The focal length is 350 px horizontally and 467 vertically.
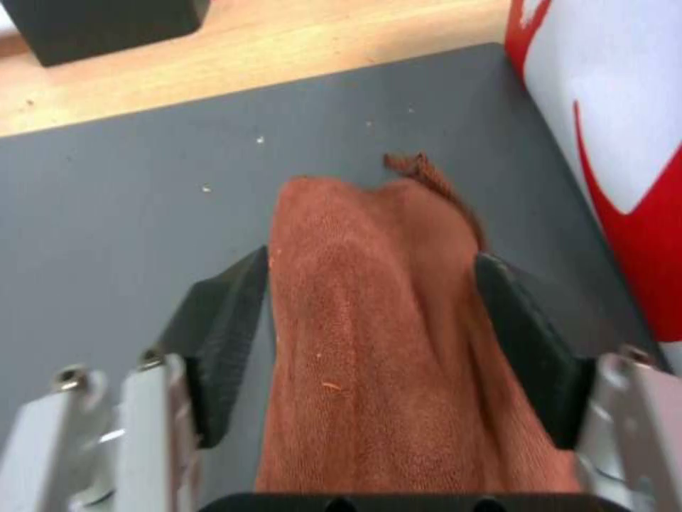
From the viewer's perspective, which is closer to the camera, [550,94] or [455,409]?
[455,409]

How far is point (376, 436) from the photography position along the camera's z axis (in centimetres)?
13.0

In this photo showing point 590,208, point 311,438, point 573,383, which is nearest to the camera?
point 573,383

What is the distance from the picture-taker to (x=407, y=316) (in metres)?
0.155

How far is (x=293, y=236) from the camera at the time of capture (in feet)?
0.607

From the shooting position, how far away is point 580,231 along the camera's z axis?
0.683ft

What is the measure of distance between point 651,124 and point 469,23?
28.3 cm

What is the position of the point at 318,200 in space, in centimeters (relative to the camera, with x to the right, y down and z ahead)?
(-1.3, -2.4, 19.2)

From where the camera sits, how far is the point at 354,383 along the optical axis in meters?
0.140

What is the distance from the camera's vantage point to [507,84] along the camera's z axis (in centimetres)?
31.1

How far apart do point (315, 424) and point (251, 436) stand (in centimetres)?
5.3

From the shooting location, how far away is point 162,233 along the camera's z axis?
269mm

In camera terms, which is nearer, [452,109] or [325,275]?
[325,275]

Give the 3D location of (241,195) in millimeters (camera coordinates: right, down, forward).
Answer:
(-81, -38, 281)

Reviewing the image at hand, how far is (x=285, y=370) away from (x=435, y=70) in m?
0.285

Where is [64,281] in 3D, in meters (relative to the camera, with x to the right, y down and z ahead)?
(-0.206, 0.013, 0.257)

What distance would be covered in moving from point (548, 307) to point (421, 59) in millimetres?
315

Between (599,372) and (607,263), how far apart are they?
148 mm

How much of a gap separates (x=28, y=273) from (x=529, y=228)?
365 millimetres

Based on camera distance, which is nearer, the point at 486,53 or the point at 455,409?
the point at 455,409

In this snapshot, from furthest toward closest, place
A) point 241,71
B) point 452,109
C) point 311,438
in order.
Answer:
point 241,71 → point 452,109 → point 311,438

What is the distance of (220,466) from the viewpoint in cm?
16.6

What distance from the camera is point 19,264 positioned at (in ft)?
0.904
